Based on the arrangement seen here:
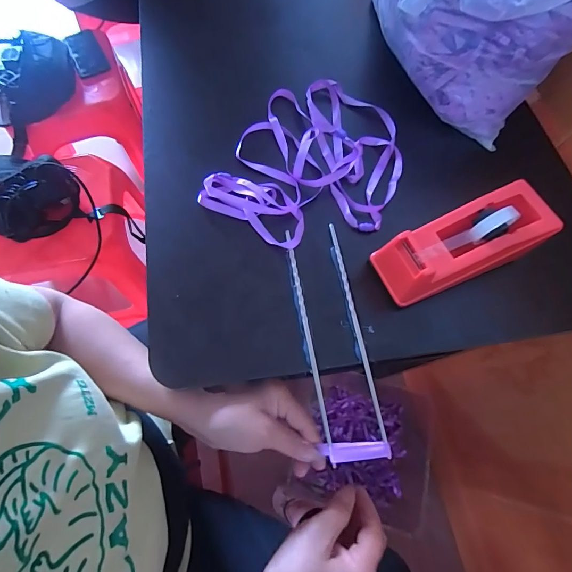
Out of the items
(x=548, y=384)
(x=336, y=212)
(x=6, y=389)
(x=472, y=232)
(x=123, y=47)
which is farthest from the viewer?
(x=123, y=47)

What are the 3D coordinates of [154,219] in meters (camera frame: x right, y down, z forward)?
(-0.147, -0.074, 0.390)

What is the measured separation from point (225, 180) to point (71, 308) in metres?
0.220

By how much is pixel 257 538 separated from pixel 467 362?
1.713 feet

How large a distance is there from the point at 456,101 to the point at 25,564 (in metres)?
0.565

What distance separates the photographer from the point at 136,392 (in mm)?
364

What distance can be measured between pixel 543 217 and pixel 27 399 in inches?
17.37

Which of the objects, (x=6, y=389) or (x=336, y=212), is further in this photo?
(x=336, y=212)

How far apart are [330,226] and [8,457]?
331 millimetres

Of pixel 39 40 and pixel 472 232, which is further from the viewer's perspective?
pixel 39 40

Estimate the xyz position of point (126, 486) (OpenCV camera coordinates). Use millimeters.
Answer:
(-126, 155, 293)

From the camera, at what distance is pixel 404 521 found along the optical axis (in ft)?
3.150

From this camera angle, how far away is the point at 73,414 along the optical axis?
0.873 ft

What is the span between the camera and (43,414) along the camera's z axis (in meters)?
0.243

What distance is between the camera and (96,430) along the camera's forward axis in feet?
0.907

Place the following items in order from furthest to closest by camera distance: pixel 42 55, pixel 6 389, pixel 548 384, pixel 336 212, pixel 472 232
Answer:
pixel 42 55
pixel 548 384
pixel 336 212
pixel 472 232
pixel 6 389

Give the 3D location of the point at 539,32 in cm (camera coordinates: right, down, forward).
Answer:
(25.2, -25.6, 37.6)

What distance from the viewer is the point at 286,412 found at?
366mm

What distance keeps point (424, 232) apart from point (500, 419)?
552 mm

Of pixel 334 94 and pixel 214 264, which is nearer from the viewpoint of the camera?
pixel 214 264

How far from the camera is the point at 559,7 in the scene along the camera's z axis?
1.136ft

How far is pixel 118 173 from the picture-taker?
2.594 feet

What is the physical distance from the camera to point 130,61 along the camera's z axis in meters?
1.618
